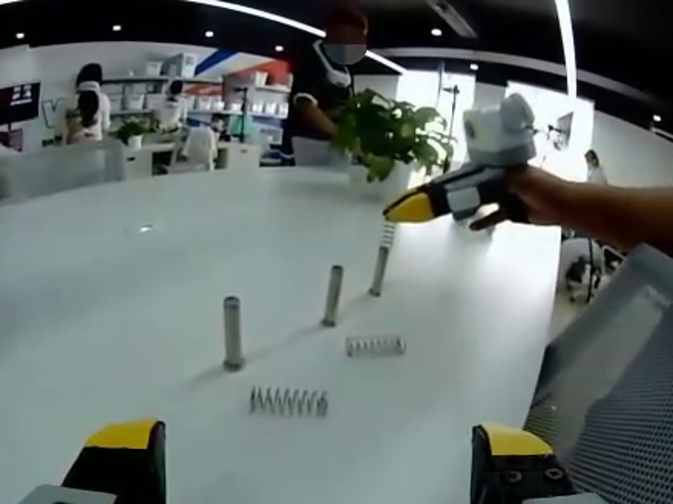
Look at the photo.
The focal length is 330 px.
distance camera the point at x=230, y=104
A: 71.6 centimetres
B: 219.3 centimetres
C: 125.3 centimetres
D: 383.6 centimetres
D
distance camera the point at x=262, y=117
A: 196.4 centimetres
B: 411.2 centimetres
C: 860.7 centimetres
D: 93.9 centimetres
B
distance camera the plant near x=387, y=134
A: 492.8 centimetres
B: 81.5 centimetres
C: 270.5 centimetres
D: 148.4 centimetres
B
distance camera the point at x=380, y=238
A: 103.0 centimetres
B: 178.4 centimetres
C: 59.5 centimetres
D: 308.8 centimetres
C
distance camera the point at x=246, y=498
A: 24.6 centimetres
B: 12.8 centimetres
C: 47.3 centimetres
B
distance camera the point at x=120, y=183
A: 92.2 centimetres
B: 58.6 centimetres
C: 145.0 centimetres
A
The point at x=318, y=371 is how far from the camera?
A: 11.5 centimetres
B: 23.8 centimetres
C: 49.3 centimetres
B
